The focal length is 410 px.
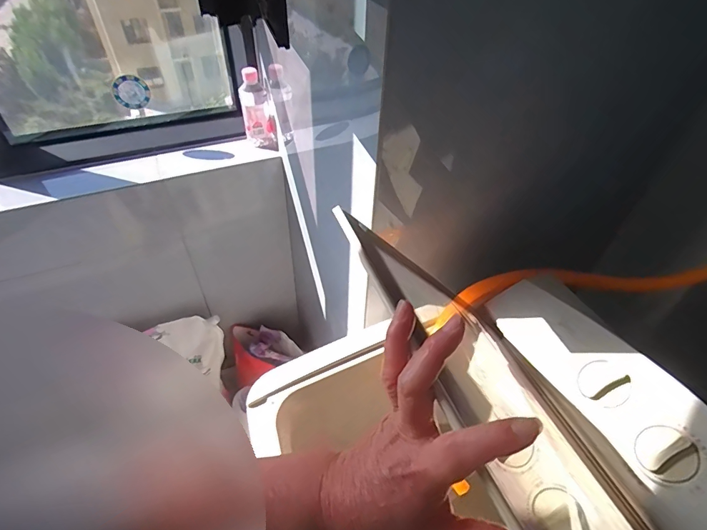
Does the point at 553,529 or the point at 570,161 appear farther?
the point at 570,161

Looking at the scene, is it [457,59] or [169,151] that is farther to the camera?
[169,151]

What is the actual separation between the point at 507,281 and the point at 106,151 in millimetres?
942

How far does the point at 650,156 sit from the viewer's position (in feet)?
2.28

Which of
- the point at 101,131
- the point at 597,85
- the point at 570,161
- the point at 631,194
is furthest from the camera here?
the point at 101,131

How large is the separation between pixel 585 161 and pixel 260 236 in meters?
0.86

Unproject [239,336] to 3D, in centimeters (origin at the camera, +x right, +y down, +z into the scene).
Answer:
(-37.1, 23.3, 133.9)

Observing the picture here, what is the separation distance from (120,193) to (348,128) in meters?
0.55

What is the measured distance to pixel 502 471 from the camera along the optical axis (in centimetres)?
54.6

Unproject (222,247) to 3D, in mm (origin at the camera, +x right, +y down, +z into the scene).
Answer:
(-401, -54, 1266)

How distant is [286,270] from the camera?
4.164 ft

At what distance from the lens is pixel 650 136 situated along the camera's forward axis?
0.67 m

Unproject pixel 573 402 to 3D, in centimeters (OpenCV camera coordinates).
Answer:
(27.8, 17.4, 52.2)

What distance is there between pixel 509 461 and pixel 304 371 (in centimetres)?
30.1

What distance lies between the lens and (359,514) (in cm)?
25.1

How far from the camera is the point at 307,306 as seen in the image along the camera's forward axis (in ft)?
4.22

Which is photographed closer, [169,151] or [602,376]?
[602,376]

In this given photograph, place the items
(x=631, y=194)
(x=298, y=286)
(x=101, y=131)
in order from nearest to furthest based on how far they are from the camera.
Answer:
(x=631, y=194) → (x=101, y=131) → (x=298, y=286)

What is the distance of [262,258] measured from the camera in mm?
1268

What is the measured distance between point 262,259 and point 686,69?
105.1 cm

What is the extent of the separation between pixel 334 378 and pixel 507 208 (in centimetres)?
39.0

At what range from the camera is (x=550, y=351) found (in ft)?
1.85

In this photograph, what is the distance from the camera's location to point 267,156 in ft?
3.23
